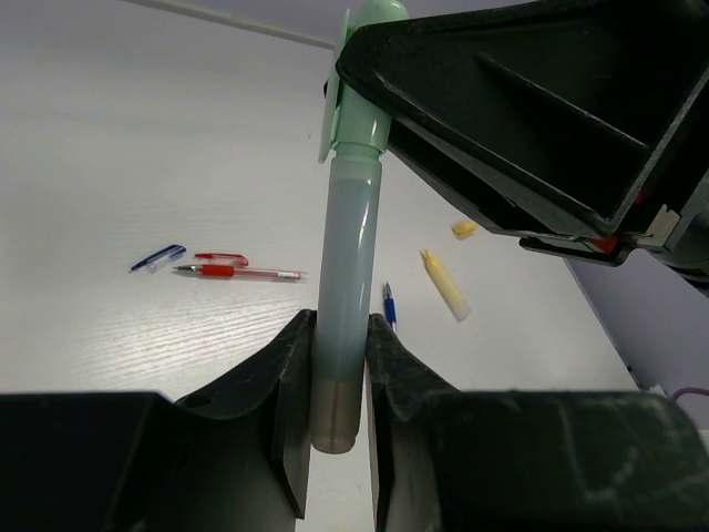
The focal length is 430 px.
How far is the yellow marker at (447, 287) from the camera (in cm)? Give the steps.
Physical size ≈ 10.4 cm
Opposite edges: (424, 250), (466, 317)
Apparent size = √((466 − 424)² + (317 − 250)²) = 79 px
Depth = focal length × physical size ÷ apparent size = 430 × 10.4 ÷ 79 = 56.6 cm
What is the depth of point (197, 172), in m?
0.454
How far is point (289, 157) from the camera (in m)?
0.535
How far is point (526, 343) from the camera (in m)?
0.619
